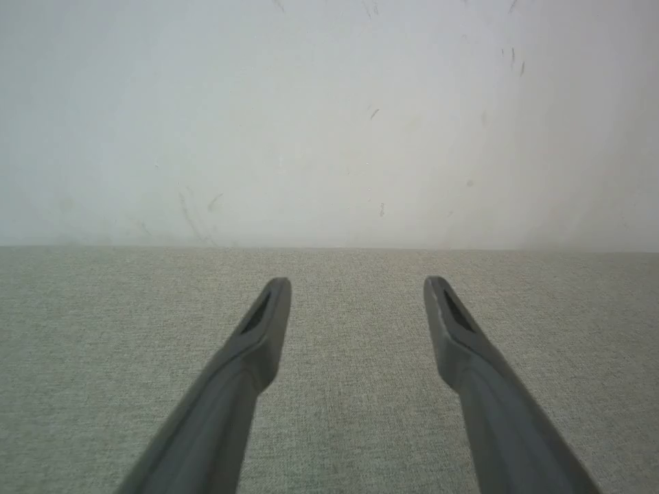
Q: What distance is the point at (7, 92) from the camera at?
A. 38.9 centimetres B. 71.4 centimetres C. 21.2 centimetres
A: A. 38.9 centimetres
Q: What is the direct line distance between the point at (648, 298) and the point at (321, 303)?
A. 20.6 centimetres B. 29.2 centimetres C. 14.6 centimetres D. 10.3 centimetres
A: B. 29.2 centimetres
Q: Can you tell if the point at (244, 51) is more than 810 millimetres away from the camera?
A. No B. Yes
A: A. No
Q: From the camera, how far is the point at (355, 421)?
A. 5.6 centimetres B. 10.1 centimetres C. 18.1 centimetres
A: C. 18.1 centimetres
